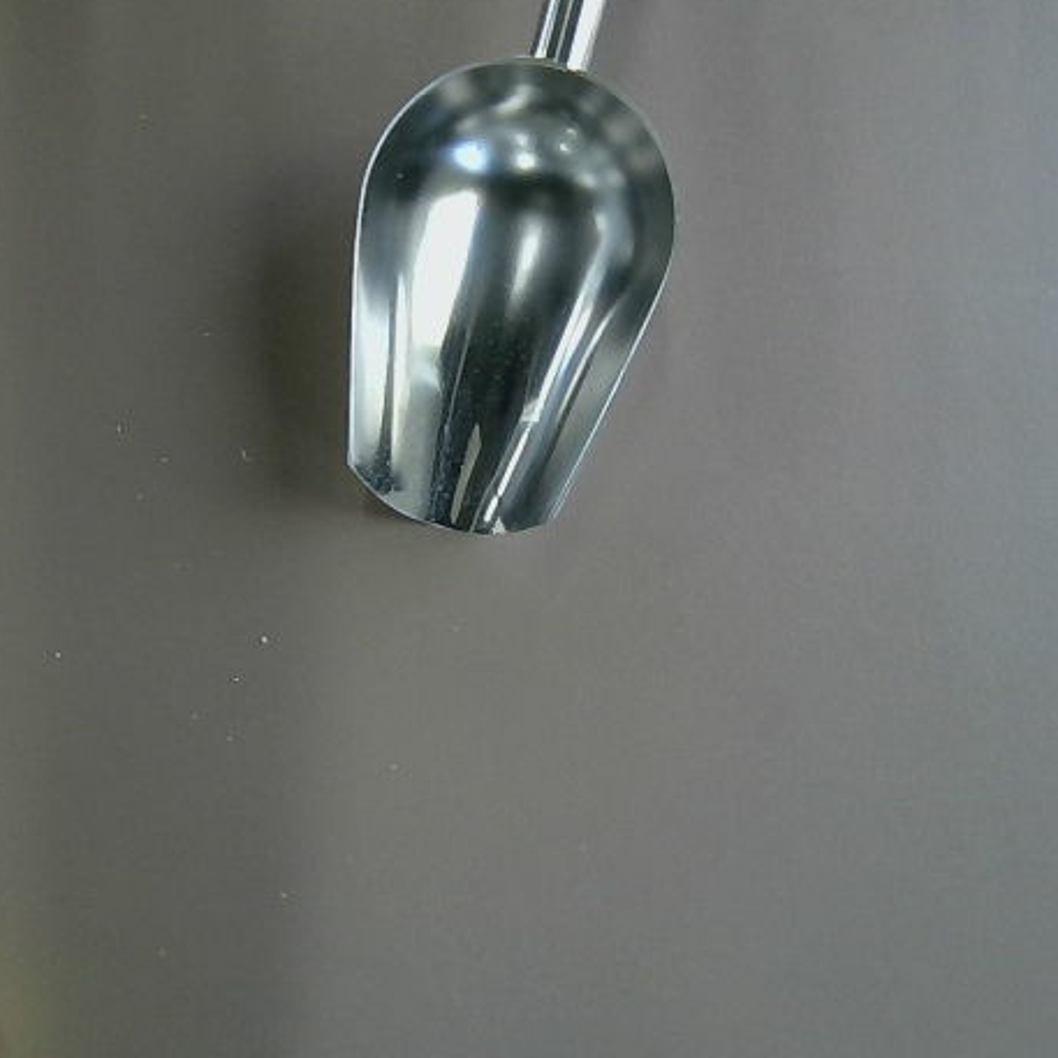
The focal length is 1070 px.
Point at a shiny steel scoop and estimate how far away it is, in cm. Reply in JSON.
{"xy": [517, 200], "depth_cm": 33.7}
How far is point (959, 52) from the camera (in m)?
0.359
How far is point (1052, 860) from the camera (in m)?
0.356
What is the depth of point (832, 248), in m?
0.358
